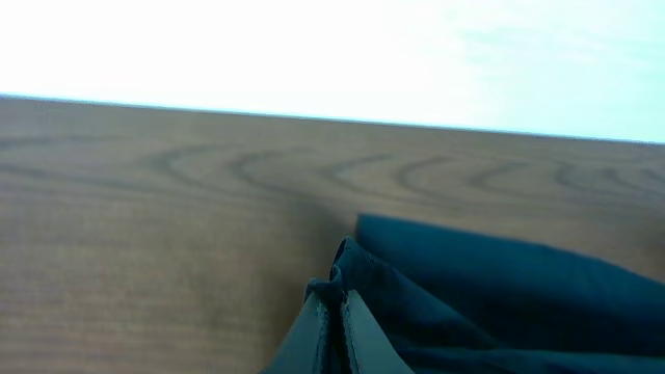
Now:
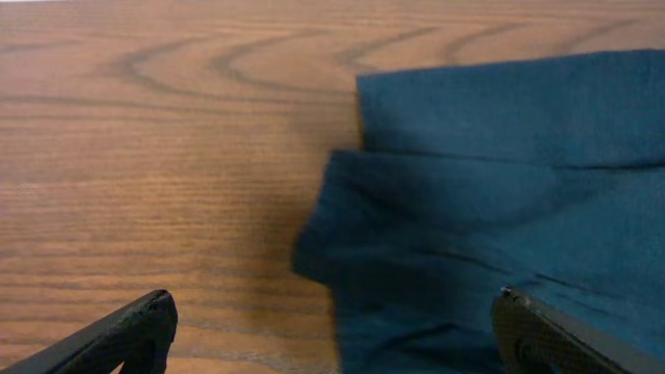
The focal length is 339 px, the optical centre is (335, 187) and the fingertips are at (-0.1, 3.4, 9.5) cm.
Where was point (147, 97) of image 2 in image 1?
[175, 186]
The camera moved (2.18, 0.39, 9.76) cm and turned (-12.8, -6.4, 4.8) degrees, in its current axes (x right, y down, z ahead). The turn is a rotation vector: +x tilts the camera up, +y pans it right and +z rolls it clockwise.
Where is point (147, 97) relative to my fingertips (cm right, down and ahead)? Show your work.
Match in image 1: (175, 186)
Lens distortion: small
Corrected for the turn = (175, 186) rotated by (12.8, 6.4, -4.8) degrees = (214, 122)
Shift in x = 214 − 147 = 67 px
Pixels from centre = 214 − 335 = -121 px
Depth = (focal length × move right − pixels from centre × move ahead) ÷ shift = (339 × 2.18 − (-121) × 9.76) ÷ 67 = (739.02 − (-1180.96)) ÷ 67 = 1919.98 ÷ 67 = 28.7 cm
Right of the camera ≈ -16.1 cm
Down from the camera ≈ -7.7 cm
From the fingertips = (right, down, depth) − fingertips = (-16.1, -7.7, 28.7) − (-0.1, 3.4, 9.5) = (-16.0, -11.1, 19.2) cm
Is that point where the fingertips would close? no
